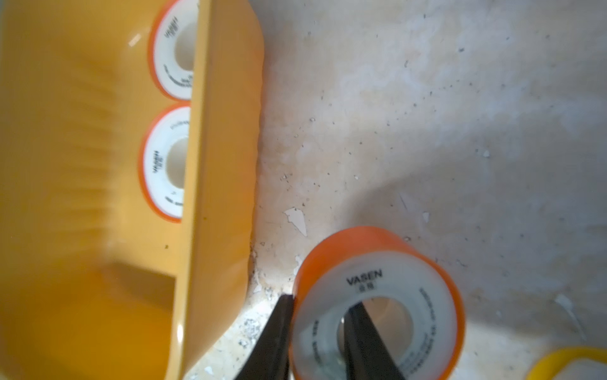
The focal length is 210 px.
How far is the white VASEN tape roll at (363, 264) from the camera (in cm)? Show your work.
Physical size ~ 5.8 cm
Edge pixels: (295, 303), (462, 303)
Size in the image = 462 - 295 = 167 px
Distance from the camera = focal length * physical size / size in the image = 210 * 5.8 / 167 = 7.3 cm
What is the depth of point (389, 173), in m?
0.126
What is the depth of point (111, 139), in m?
0.175
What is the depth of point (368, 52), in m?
0.132
